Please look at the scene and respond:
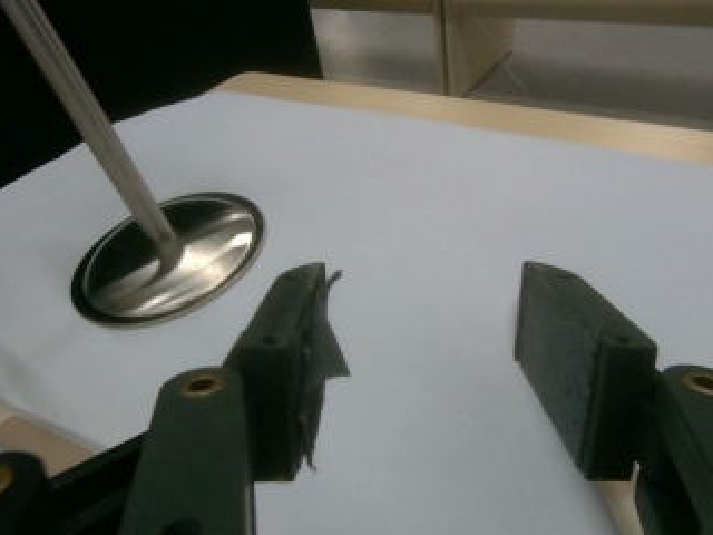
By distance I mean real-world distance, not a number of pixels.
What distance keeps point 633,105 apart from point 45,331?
1.795 metres

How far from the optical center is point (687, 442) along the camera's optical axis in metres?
0.056

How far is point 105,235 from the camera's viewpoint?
0.384 m

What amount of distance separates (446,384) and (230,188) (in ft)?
0.885

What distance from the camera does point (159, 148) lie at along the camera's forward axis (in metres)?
0.510

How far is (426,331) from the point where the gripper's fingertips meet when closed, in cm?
16.8

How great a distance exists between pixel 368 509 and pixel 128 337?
195mm

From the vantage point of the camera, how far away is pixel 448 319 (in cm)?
27.8

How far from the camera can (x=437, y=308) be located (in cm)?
28.5

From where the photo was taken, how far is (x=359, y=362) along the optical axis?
10.56 inches

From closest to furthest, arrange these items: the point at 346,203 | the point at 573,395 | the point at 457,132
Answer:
the point at 573,395
the point at 346,203
the point at 457,132

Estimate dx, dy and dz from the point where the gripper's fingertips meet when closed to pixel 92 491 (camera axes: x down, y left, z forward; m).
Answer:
(0.021, 0.046, -0.051)

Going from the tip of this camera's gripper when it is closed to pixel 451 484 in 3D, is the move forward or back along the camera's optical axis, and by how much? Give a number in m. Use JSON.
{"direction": "forward", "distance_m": 0.098}

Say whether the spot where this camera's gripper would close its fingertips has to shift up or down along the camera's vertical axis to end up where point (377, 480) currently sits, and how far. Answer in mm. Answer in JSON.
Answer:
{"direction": "down", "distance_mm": 90}

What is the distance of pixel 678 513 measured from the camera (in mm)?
62

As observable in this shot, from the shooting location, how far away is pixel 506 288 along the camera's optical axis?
0.939ft

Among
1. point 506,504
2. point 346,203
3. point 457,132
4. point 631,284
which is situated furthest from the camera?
point 457,132

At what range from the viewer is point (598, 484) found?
195mm

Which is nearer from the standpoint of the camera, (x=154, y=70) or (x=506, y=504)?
(x=506, y=504)

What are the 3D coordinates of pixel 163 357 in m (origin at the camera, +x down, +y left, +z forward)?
(0.055, 0.116, 0.298)

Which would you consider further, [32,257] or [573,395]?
[32,257]

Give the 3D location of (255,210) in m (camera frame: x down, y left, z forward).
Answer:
(-0.045, 0.079, 0.384)

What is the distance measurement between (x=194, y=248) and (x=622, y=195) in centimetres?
30.4

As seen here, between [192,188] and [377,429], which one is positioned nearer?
[377,429]

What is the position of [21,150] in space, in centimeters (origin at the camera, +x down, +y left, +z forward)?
(-20.7, 59.2, 87.9)

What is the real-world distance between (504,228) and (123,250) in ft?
0.899

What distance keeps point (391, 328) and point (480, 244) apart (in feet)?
0.290
